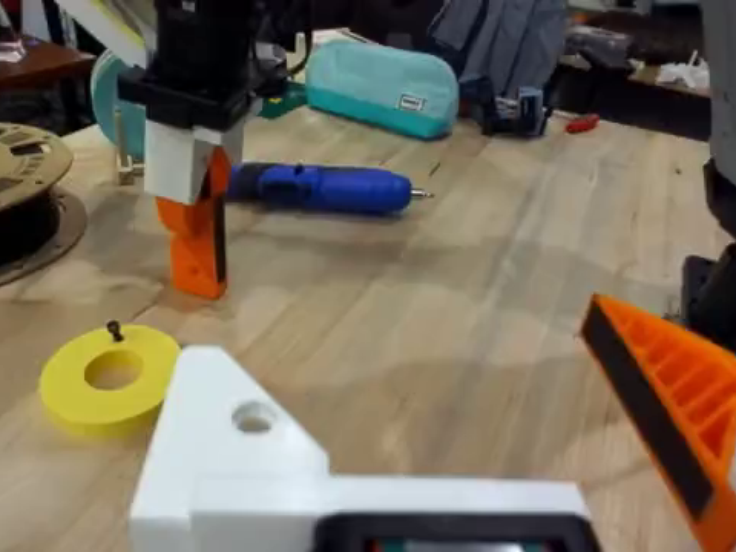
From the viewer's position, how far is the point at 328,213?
1.895ft

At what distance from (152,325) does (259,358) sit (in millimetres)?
89

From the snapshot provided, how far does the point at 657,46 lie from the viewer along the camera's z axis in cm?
187.7

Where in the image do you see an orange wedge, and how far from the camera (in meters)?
[675, 390], 0.196 meters

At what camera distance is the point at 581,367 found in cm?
42.7

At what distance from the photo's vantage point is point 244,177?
56.0 centimetres

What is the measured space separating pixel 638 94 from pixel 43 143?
6.149ft

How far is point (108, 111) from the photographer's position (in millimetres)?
582

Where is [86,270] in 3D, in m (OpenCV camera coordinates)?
(-0.238, -0.005, 0.456)

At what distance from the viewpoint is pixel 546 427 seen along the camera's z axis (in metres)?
0.375

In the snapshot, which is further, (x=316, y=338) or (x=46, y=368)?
(x=316, y=338)

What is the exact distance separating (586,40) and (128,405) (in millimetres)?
1875

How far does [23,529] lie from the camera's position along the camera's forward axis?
27.5 centimetres

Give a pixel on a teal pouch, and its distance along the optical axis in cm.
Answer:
(384, 86), 76.7 cm

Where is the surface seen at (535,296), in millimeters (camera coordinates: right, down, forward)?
(144, 18, 495)

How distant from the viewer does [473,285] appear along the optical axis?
0.498 m

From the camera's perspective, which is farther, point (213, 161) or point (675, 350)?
point (213, 161)

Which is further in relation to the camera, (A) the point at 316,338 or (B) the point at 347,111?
(B) the point at 347,111

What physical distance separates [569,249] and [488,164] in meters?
0.198

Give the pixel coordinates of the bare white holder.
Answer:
(224, 446)
